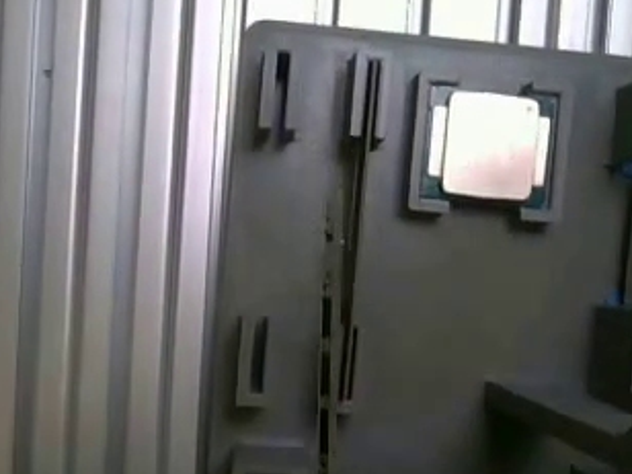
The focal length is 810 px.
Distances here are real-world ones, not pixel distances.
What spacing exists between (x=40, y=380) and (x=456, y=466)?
18.3cm

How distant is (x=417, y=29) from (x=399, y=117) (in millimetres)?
44

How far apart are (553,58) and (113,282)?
210mm

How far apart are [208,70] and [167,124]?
2.9 cm

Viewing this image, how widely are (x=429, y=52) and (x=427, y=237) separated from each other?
0.078 meters

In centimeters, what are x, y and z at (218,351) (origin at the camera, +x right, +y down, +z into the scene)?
(-4.2, 4.9, 34.0)

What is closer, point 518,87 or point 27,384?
point 27,384

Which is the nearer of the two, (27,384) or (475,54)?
(27,384)

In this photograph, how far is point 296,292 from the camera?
342mm

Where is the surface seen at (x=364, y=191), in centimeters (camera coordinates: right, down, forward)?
(1.9, -1.8, 34.0)

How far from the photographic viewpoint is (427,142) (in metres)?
0.340

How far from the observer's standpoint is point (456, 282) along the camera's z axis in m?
0.350

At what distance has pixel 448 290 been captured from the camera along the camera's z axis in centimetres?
34.9

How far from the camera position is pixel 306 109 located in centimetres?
34.7

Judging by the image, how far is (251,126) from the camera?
0.345 metres

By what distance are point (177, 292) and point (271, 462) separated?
0.273 ft

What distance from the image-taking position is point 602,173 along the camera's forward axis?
36.0cm

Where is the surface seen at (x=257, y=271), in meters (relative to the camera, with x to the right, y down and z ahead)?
(-0.025, 0.015, 0.341)

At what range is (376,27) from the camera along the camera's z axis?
361mm

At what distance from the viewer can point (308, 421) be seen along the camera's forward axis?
339mm
